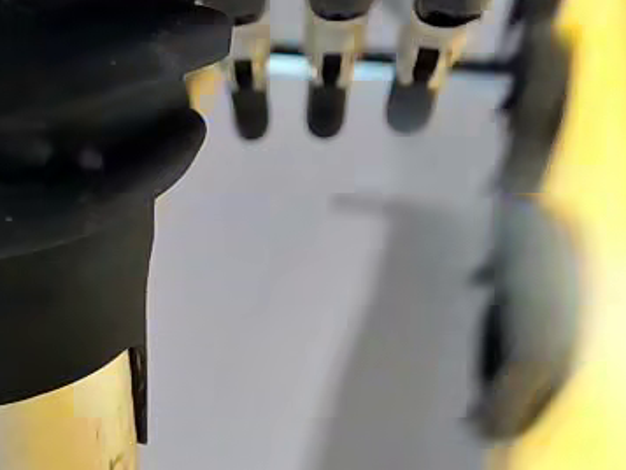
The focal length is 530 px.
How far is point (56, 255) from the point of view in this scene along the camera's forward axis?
0.207 feet

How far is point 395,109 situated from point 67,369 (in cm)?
13.0

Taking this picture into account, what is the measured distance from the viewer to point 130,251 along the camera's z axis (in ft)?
0.243

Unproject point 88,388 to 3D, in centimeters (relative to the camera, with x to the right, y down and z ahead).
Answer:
(-3.3, 2.2, 7.7)

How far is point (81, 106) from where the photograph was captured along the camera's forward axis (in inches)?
2.10

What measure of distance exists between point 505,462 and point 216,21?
0.852 ft

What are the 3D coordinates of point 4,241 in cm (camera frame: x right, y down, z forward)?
(-3.3, 0.1, 5.4)

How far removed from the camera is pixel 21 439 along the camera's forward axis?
75 millimetres

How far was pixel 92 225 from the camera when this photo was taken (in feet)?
0.196

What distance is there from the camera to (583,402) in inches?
8.87

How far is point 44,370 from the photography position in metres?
0.071

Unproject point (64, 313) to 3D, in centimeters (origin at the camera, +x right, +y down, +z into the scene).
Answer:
(-3.3, 1.0, 6.8)

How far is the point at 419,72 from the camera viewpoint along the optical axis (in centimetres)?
15.7

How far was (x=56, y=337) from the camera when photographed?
0.228 ft

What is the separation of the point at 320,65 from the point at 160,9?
109 millimetres

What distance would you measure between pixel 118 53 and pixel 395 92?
0.409ft
